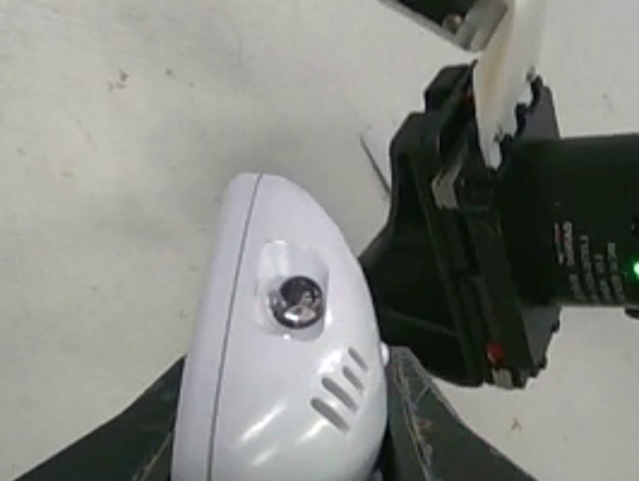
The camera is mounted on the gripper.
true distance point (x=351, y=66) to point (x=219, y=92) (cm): 9.9
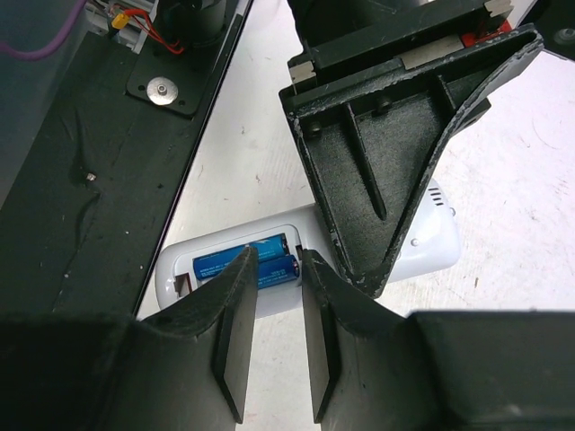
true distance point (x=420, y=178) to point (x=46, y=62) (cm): 36.3
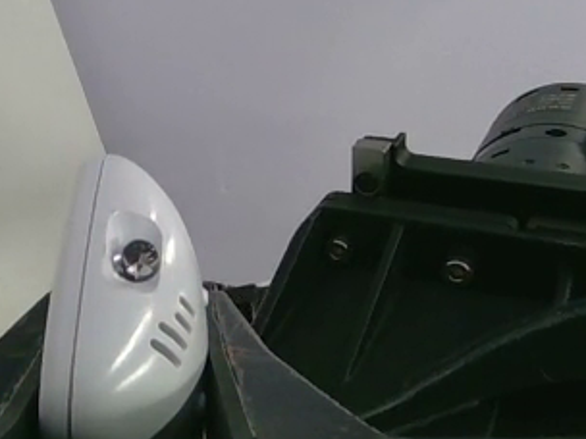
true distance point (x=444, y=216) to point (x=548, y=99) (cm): 10.5
